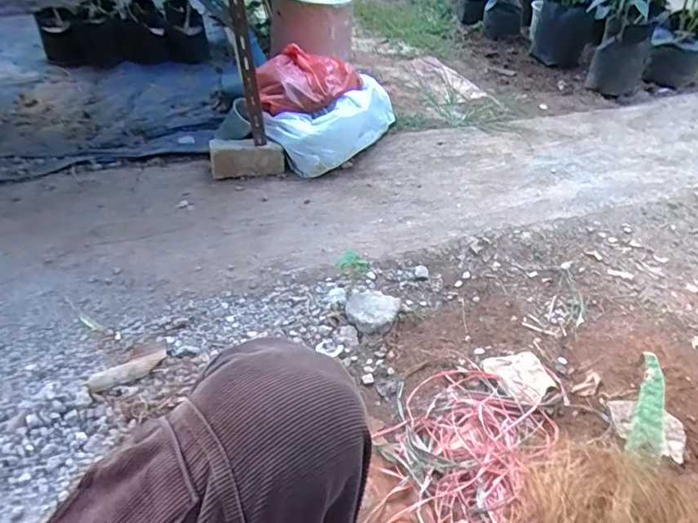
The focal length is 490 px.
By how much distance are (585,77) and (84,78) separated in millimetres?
2216

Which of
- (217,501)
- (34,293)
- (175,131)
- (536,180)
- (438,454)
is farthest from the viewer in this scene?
(175,131)

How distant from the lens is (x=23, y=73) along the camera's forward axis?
6.075 ft

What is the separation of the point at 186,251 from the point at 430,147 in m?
0.902

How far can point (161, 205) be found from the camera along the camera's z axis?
1.353m

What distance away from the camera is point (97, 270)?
3.735 ft

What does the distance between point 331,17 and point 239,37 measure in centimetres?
66.0

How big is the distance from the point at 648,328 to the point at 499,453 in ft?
1.746

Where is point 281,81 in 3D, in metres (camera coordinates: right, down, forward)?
(-0.205, -0.557, 1.540)

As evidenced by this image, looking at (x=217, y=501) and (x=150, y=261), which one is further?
(x=150, y=261)

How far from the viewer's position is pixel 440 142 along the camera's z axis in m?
1.713

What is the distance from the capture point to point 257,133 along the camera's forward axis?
1.469m

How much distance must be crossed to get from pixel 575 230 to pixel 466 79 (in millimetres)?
1299

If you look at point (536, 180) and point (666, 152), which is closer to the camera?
point (536, 180)

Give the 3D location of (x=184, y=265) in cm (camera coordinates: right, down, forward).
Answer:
(-37.9, 0.9, 117.7)

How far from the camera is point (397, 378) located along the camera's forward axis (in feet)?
3.174

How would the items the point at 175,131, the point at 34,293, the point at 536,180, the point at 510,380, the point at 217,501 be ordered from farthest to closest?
the point at 175,131 → the point at 536,180 → the point at 34,293 → the point at 510,380 → the point at 217,501

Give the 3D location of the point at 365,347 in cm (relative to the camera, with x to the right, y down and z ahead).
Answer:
(3.6, 17.9, 102.2)

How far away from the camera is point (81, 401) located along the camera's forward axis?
0.880 metres

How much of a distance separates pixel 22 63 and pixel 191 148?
3.139 feet

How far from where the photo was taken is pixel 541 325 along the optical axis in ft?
3.514

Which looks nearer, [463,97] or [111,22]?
[111,22]

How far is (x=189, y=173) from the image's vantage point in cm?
149.9
